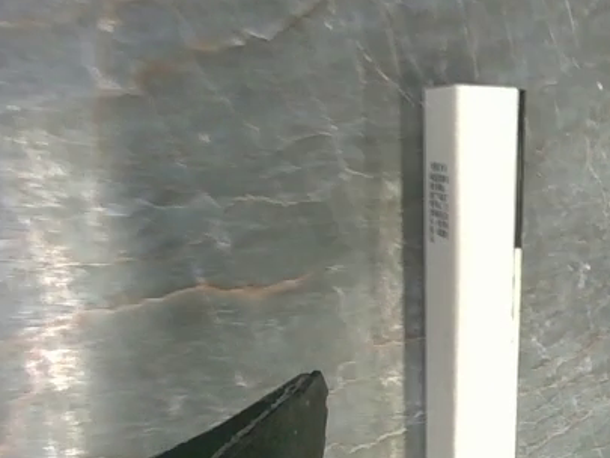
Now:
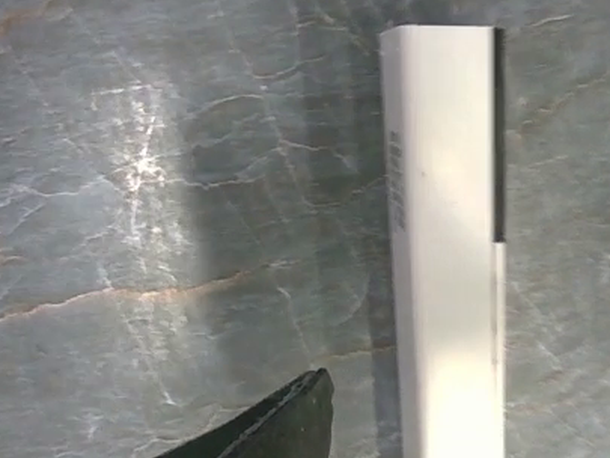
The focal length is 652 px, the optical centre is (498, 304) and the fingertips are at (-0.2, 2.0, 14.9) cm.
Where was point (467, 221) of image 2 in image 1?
[497, 237]
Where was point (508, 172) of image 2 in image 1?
[524, 199]
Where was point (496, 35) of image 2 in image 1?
[520, 95]
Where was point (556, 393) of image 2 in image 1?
[544, 378]
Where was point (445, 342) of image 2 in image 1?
[474, 334]
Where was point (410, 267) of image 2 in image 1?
[452, 273]
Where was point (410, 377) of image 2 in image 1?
[443, 363]
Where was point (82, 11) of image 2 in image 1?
[203, 65]
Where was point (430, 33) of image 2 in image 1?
[475, 92]
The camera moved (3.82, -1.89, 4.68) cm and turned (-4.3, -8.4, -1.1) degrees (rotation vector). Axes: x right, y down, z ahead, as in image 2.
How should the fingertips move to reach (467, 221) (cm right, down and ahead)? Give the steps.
Match in image 1: (497, 237)
Lens distortion: small
Without the rotation = (497, 237) rotated by (4.3, 8.4, 1.1) degrees = (596, 187)
Disparity in x = 596 − 467 = 129 px
Pixels from centre = 596 − 498 = 98 px
Depth = (focal length × move right − pixels from centre × move ahead) ÷ disparity = (652 × 3.82 − 98 × 4.68) ÷ 129 = (2490.64 − 458.64) ÷ 129 = 2032 ÷ 129 = 15.8 cm
Right of the camera = (x − centre x) × depth ÷ focal length = (467 − 498) × 15.8 ÷ 652 = -0.8 cm
Down from the camera = (y − centre y) × depth ÷ focal length = (221 − 304) × 15.8 ÷ 652 = -2.0 cm
From the fingertips = (right, down, depth) − fingertips = (-0.8, -2.0, 15.8) − (-0.2, 2.0, 14.9) = (-0.6, -4.0, 0.9) cm
Between the fingers? no
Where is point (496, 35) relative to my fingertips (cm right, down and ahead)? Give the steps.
Match in image 1: (520, 95)
Lens distortion: small
Without the rotation = (520, 95) rotated by (4.3, 8.4, 1.1) degrees = (624, 37)
Disparity in x = 624 − 496 = 128 px
Pixels from centre = 624 − 498 = 126 px
Depth = (focal length × move right − pixels from centre × move ahead) ÷ disparity = (652 × 3.82 − 126 × 4.68) ÷ 128 = (2490.64 − 589.68) ÷ 128 = 1900.96 ÷ 128 = 14.9 cm
Right of the camera = (x − centre x) × depth ÷ focal length = (496 − 498) × 14.9 ÷ 652 = 0.0 cm
Down from the camera = (y − centre y) × depth ÷ focal length = (35 − 304) × 14.9 ÷ 652 = -6.1 cm
From the fingertips = (right, down, depth) − fingertips = (0.0, -6.1, 14.9) − (-0.2, 2.0, 14.9) = (0.2, -8.1, 0.0) cm
Between the fingers? no
